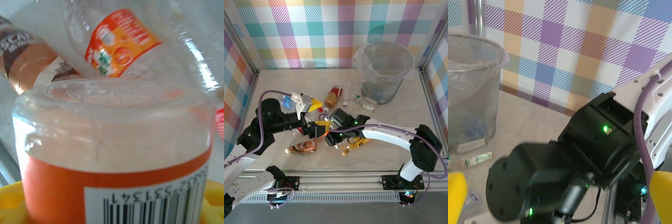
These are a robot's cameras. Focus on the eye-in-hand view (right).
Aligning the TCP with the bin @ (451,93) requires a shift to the left.
